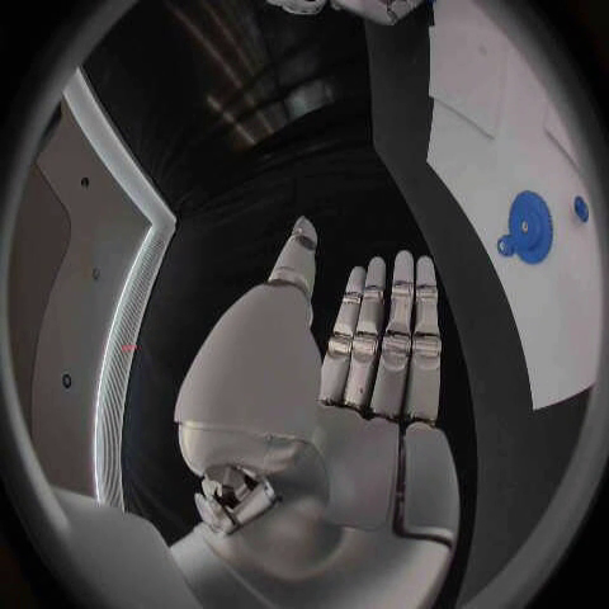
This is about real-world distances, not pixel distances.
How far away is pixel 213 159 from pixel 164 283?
2.980 ft

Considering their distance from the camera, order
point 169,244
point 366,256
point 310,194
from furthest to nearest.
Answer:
point 169,244 → point 310,194 → point 366,256

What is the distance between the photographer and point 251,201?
3.631 feet

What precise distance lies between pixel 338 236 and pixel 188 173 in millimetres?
1423

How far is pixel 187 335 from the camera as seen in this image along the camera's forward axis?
2.815ft

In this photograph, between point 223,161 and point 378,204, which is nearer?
point 378,204

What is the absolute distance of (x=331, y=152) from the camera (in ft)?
3.53

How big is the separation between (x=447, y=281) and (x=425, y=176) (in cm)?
19.7

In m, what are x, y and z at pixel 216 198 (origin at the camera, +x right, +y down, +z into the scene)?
(-0.805, -0.751, 1.295)

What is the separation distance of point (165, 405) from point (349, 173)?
1.57 meters

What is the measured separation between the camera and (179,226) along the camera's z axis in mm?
1360

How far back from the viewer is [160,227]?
1.26m

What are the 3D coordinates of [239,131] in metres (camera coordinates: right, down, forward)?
(-0.507, -1.027, 0.977)

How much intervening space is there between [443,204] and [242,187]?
137.5 cm

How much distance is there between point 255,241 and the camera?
95.0 centimetres

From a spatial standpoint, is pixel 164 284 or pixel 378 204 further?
pixel 164 284

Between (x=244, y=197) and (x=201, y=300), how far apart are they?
0.69 meters

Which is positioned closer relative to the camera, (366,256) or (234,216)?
(366,256)

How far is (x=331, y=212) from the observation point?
872mm

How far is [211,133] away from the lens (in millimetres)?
942

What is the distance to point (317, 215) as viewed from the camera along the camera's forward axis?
890 mm

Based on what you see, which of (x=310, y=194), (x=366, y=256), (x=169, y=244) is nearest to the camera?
(x=366, y=256)

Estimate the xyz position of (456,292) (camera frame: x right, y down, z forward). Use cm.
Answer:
(30.1, -2.1, 27.7)
